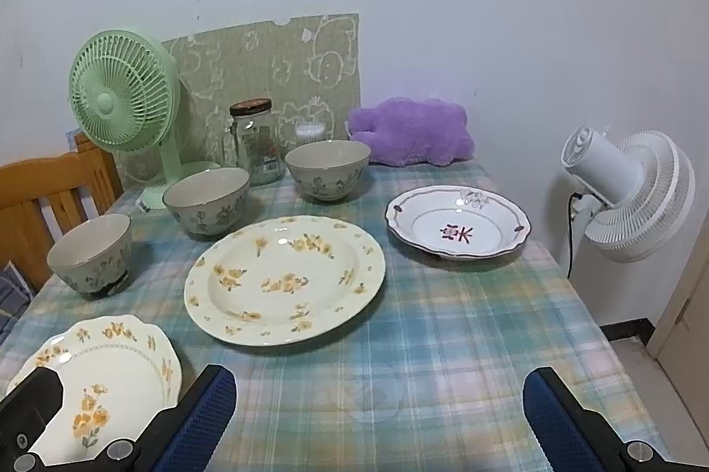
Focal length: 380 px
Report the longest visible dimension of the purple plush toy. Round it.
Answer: 8 inches
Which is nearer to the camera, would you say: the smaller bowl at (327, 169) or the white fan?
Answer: the smaller bowl
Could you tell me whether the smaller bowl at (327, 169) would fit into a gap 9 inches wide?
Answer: yes
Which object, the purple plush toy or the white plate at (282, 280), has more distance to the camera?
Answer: the purple plush toy
